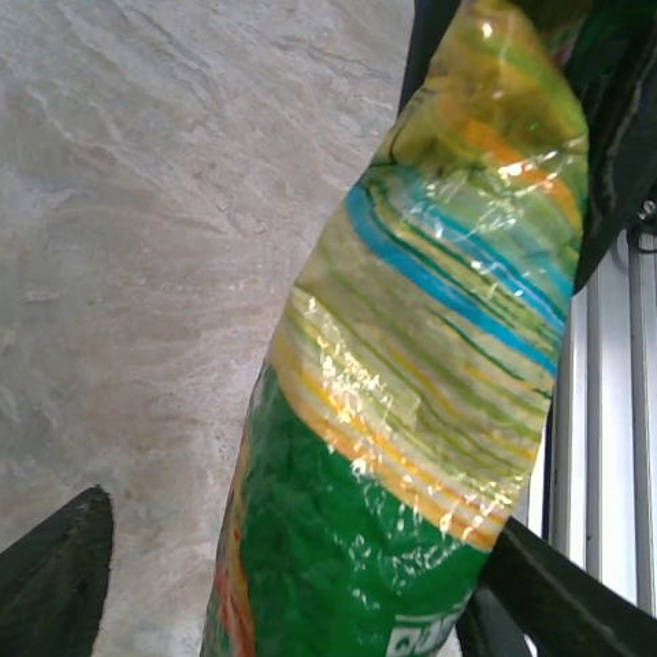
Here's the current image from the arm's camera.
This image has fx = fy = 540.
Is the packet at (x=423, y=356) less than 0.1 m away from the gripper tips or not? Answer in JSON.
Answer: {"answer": true}
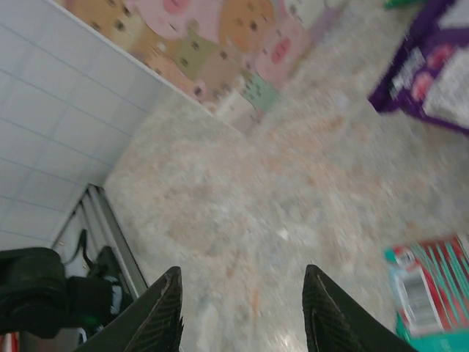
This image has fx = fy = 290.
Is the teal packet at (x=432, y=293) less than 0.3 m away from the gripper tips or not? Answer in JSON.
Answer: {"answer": true}
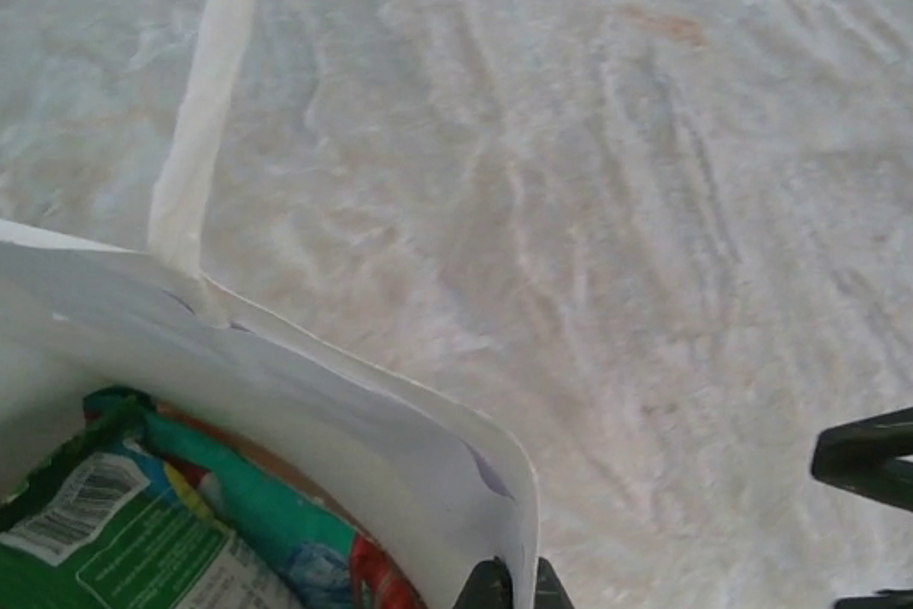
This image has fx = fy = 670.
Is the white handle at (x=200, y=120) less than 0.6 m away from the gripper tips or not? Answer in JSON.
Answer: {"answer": true}
